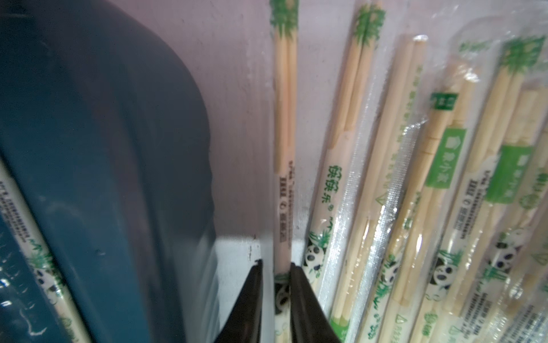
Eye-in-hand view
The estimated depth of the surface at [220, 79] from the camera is 85 mm.
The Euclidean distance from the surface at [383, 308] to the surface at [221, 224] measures 114 mm.
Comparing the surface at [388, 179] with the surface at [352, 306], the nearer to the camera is the surface at [388, 179].
